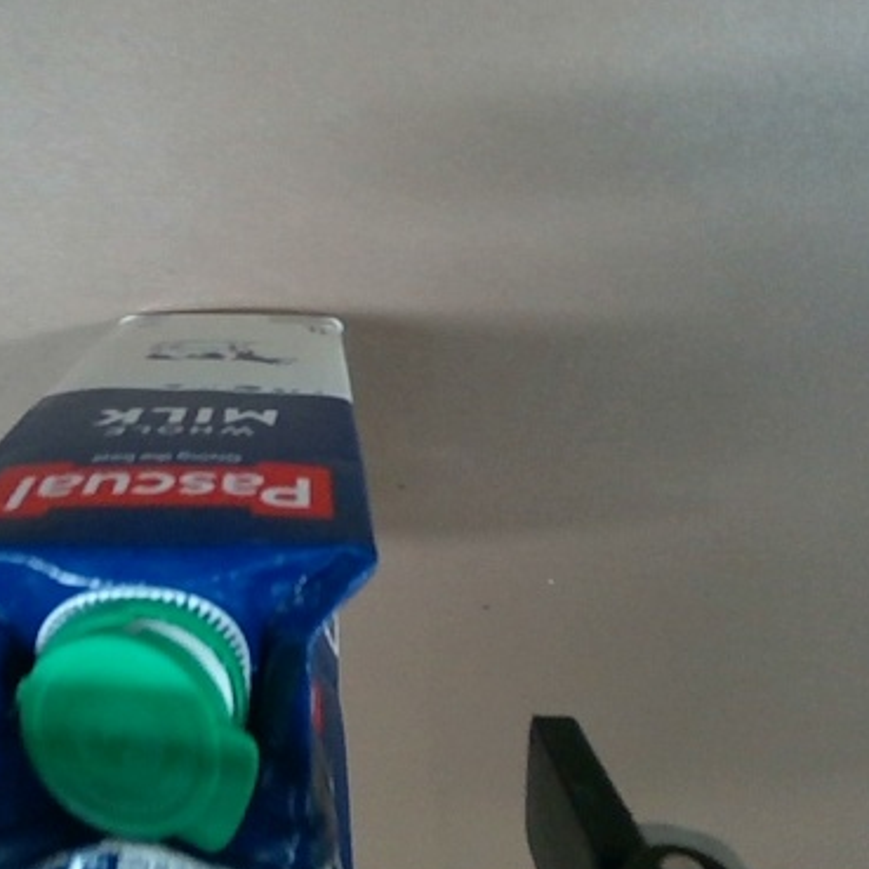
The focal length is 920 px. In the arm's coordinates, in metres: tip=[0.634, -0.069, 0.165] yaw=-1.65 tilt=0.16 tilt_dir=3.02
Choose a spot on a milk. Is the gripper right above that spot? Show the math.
Milk: pixel (177, 552)
Going straight down, the gripper lands at: (261, 764)
Gap right in the picture ≈ -0.010 m
Gap up in the picture ≈ 0.048 m
Picture right, in the arm's axes = (cos(yaw), sin(yaw)) = (cos(-1.65), sin(-1.65)) = (-0.079, -0.997)
Picture up, in the arm's axes = (-sin(yaw), cos(yaw)) = (0.997, -0.079)
Move = gap right × picture right + gap up × picture up = -0.010 × (-0.079, -0.997) + 0.048 × (0.997, -0.079) = (0.049, 0.006) m
Target = tip + move = (0.634, -0.069) + (0.049, 0.006) = (0.683, -0.063) m
Distance to move = √(0.049² + 0.006²) = 0.049 m
Lined up (within 0.02 m)? 0.049 ≥ 0.02, so no
